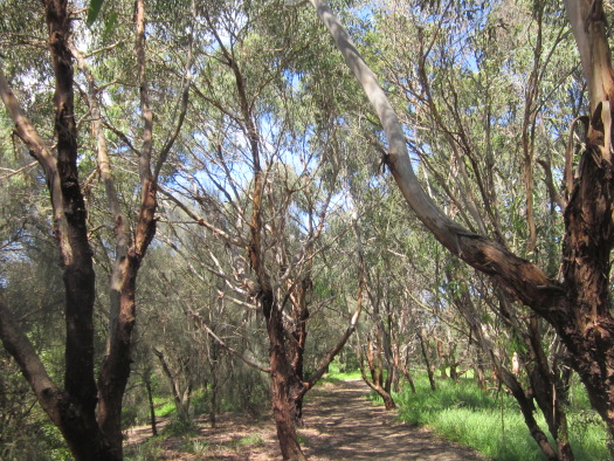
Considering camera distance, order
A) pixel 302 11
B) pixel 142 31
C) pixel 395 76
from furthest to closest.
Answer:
pixel 302 11
pixel 395 76
pixel 142 31

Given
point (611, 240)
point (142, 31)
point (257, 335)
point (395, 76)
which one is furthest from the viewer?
point (257, 335)

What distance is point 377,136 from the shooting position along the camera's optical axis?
36.1 ft

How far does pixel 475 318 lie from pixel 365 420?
9134 mm

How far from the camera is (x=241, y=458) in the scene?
9.78 m

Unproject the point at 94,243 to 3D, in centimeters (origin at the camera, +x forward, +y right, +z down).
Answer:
(1086, -399, 26)

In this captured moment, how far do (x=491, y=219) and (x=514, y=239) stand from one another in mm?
1055

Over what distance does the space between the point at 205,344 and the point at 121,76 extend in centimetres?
663

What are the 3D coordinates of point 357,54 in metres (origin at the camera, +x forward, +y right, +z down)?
(4.65, 0.41, -1.42)

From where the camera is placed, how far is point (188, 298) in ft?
45.9

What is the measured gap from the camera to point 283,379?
905cm

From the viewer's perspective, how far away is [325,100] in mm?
10980

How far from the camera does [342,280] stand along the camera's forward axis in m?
16.0

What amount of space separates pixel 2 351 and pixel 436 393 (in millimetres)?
12369

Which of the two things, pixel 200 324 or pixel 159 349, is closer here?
pixel 200 324

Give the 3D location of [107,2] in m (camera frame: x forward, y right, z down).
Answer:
(7.86, -2.69, -3.06)

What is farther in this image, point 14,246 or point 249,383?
point 249,383

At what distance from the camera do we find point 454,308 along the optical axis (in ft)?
32.3

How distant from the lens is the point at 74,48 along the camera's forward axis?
6903 mm

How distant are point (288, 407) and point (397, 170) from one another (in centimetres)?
617

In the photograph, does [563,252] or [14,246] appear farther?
[14,246]

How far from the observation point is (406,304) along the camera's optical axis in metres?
17.9

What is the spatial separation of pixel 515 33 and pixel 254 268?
5.09 m
